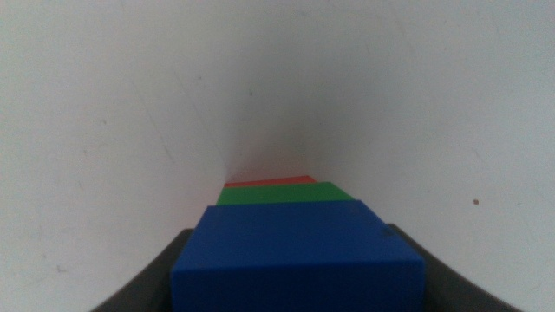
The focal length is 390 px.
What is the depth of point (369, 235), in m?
0.115
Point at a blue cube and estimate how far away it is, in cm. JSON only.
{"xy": [303, 256], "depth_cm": 10.6}
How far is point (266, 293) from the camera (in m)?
0.099
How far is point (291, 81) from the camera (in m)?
0.225
